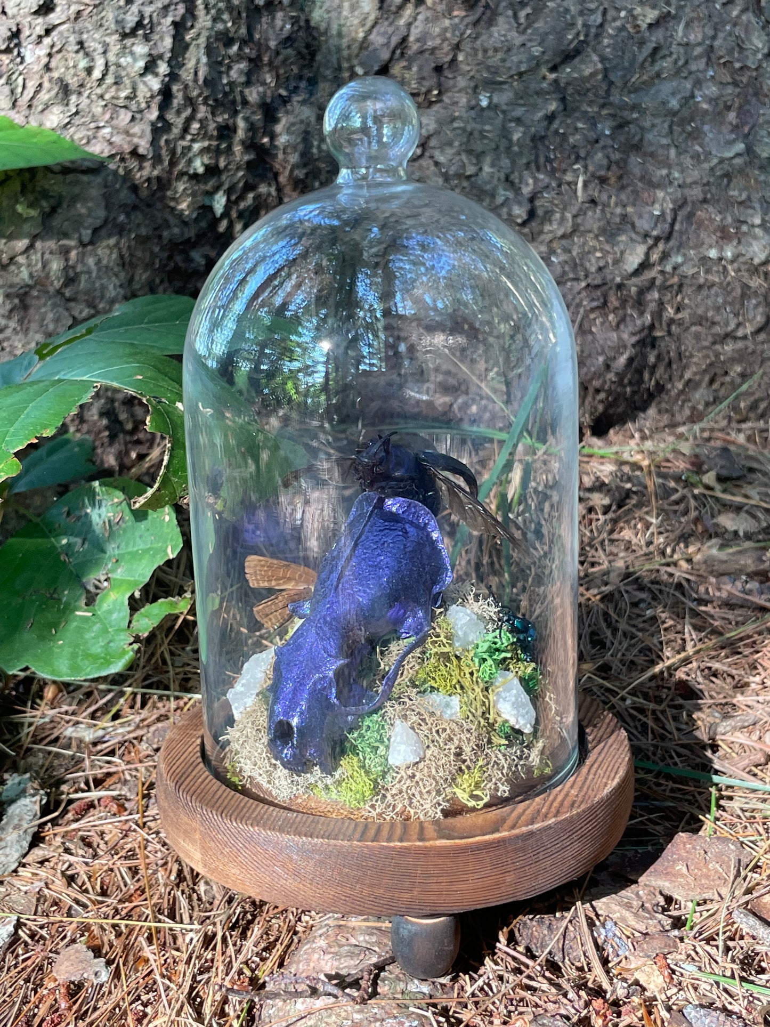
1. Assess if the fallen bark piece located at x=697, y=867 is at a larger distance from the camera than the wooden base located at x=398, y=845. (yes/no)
Yes.
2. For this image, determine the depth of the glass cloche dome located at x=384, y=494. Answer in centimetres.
42.3 centimetres.
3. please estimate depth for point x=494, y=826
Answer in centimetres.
39.7 centimetres.
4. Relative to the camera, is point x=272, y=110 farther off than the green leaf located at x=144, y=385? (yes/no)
Yes.
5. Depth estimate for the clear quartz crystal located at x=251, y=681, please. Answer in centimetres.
44.3 centimetres.
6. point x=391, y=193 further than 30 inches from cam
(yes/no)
No.
